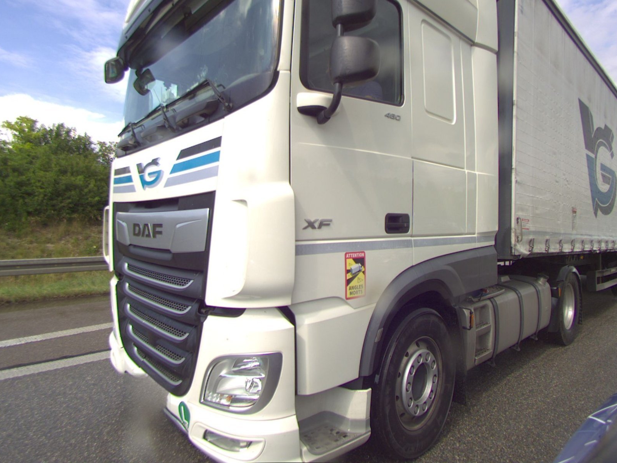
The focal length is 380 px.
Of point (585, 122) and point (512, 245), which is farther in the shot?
point (585, 122)

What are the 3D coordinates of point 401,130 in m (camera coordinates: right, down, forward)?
(0.59, -0.62, 2.47)

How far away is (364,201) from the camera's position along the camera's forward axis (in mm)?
1973

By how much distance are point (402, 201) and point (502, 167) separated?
1543mm

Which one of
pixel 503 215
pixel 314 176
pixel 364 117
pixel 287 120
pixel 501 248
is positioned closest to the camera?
pixel 314 176

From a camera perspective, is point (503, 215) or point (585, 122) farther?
point (585, 122)

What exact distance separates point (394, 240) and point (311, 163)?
34.4 inches

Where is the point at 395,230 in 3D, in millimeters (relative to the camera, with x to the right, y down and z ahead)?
(521, -7, 2326)

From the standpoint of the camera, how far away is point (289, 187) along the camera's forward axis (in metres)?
1.91

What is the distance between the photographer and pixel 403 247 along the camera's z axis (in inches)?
102

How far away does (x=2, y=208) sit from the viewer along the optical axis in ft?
42.6

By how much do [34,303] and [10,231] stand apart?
25.1 feet

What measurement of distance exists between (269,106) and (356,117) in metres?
0.44

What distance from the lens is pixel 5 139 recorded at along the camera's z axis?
1515cm

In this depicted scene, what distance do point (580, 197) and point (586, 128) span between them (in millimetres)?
916

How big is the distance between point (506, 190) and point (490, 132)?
71 centimetres

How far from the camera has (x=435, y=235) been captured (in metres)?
2.77

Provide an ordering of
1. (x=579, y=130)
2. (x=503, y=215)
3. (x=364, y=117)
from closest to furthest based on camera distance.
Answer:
(x=364, y=117)
(x=503, y=215)
(x=579, y=130)

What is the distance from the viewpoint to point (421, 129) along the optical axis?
103 inches

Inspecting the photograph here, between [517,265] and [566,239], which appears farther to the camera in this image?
[517,265]

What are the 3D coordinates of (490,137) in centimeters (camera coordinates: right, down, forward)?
(154, -77, 330)

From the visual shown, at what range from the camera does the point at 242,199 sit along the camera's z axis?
1976 mm

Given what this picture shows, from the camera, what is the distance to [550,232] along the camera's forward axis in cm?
449
